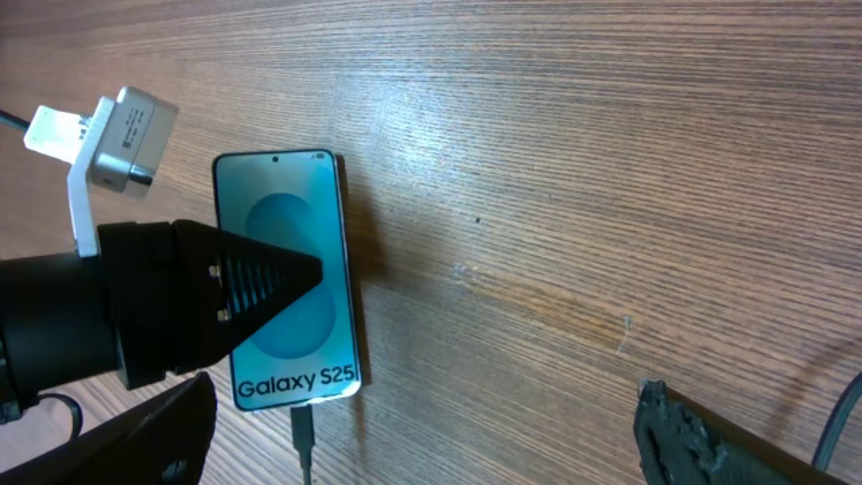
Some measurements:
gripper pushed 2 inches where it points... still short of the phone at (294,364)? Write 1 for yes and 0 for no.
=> 1
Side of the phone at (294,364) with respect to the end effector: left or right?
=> left
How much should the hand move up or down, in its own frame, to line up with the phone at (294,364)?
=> down by 3.5 inches
